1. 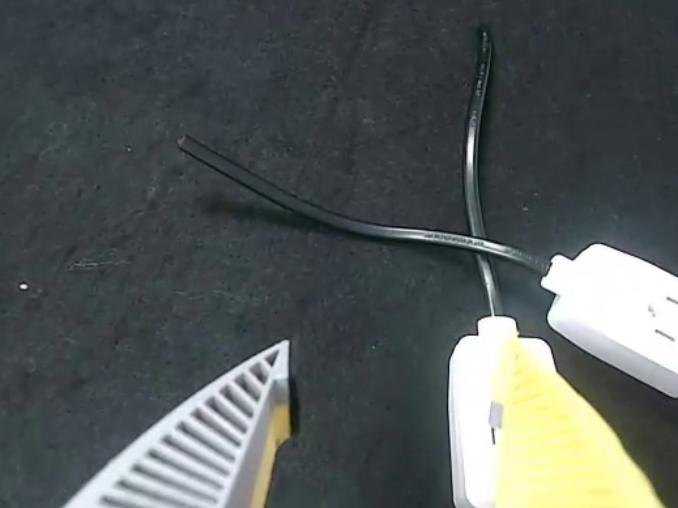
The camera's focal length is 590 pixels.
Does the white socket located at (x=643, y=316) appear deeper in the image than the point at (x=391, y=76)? no
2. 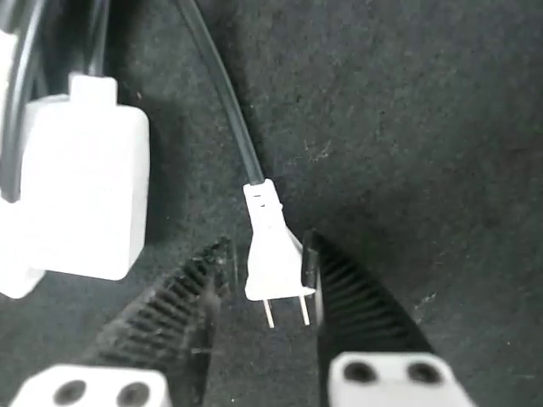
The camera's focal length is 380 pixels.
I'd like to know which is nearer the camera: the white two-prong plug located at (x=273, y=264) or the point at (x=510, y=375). the white two-prong plug located at (x=273, y=264)
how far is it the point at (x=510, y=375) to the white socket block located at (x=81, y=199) 17.2 cm
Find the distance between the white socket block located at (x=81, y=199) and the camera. 10.3 cm
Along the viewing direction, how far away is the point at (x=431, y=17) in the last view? 10.1 cm
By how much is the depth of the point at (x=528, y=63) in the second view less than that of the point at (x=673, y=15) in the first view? 14.5 cm
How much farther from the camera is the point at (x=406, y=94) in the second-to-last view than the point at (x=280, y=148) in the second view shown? 11.2 cm
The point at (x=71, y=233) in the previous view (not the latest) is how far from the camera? 20.1 cm
